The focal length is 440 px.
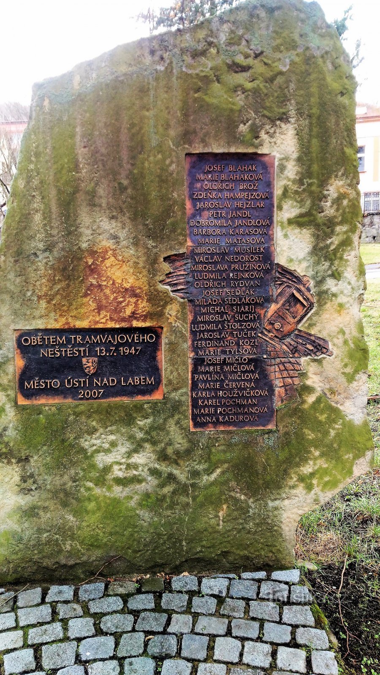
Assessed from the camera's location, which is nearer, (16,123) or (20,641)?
(20,641)

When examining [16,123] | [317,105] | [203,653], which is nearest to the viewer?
[203,653]

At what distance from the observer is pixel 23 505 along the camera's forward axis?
2.79 meters

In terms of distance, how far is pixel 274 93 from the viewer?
270 centimetres

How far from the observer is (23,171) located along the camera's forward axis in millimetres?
2691

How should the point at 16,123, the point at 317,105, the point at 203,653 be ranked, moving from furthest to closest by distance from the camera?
the point at 16,123
the point at 317,105
the point at 203,653

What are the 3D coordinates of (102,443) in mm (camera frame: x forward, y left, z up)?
(2793, 558, -673)

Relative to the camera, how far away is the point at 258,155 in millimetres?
2742

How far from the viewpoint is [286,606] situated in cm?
253

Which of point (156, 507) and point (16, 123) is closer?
point (156, 507)

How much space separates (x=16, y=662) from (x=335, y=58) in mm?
3853

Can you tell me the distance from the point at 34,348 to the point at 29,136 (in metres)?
1.30

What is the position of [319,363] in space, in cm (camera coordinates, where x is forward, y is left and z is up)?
(286, -85, -17)

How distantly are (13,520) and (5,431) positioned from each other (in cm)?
57

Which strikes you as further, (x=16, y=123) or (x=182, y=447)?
(x=16, y=123)

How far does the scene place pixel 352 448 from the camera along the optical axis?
113 inches

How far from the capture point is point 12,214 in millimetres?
2701

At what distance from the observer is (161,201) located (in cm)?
271

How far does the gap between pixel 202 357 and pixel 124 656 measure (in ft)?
5.47

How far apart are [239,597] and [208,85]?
3082mm

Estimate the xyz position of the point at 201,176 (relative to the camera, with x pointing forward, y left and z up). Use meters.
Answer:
(2.73, -0.07, 1.00)

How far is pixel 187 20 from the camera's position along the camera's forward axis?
9.96 meters

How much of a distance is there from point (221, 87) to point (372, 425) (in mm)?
3297
